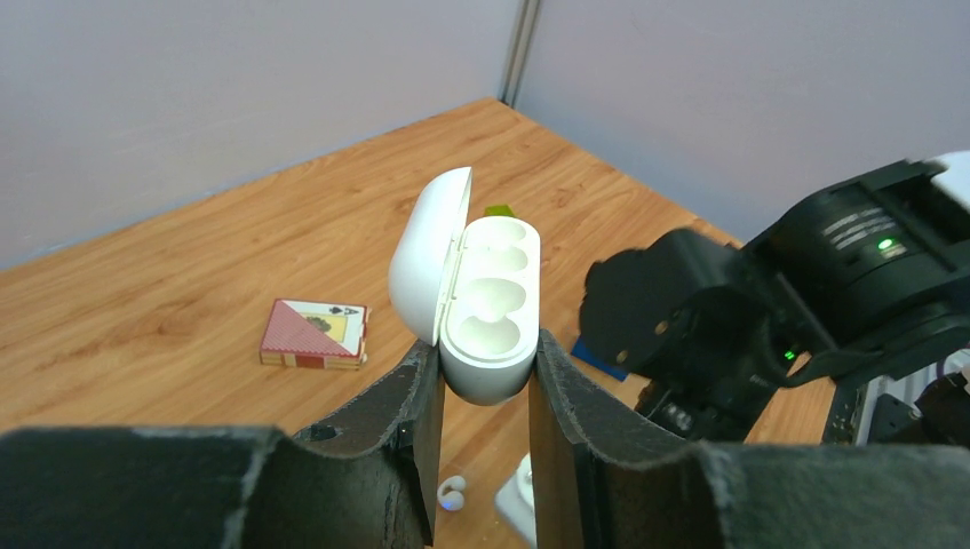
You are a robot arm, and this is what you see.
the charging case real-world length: 63 millimeters.
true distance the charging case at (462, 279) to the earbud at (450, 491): 334 millimeters.
